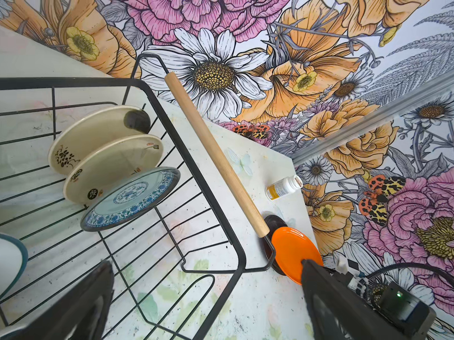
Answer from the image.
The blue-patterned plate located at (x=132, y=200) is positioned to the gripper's left.
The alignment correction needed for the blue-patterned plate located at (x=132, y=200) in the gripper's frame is 12.4 cm to the left and 10.7 cm down.
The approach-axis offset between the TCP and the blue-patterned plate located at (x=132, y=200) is 20.1 cm.
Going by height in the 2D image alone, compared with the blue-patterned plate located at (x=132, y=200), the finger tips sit lower.
